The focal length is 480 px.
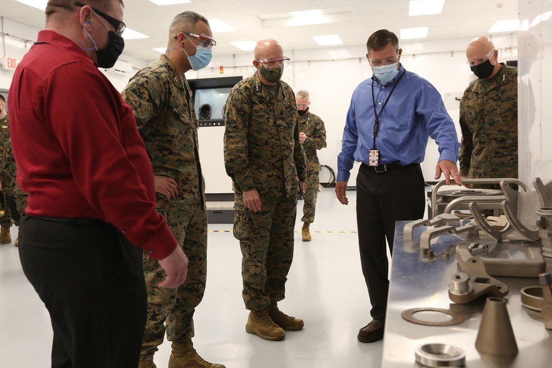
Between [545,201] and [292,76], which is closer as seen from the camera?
[545,201]

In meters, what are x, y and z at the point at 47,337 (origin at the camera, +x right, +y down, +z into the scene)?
(-1.37, 0.92, 2.90)

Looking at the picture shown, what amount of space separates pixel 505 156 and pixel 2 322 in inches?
138

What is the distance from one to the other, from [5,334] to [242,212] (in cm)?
167

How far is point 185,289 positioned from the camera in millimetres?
2284

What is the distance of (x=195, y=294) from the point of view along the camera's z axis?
2.29 meters

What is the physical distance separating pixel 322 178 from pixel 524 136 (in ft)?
29.8

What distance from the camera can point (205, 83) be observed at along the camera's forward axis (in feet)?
22.5

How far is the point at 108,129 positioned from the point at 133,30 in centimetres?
939

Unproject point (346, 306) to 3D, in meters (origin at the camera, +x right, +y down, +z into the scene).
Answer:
(0.48, 0.83, 3.29)

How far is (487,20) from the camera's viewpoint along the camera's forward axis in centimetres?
969

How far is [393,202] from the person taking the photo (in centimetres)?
261

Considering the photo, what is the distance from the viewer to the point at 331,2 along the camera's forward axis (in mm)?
8273

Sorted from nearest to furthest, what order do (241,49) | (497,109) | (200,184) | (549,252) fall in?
(549,252) < (200,184) < (497,109) < (241,49)

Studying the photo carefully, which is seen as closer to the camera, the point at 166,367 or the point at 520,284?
the point at 520,284

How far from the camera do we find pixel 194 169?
219cm

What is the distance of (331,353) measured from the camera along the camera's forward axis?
256 centimetres

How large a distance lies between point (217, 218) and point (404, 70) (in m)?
4.68

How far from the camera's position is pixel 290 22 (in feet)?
31.1

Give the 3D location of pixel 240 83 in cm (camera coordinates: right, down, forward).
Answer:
(-21, -59, 282)

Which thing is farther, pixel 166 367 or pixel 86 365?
pixel 166 367

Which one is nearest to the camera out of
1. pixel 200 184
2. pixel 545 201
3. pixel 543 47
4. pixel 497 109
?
pixel 545 201

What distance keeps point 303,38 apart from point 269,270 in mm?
8707
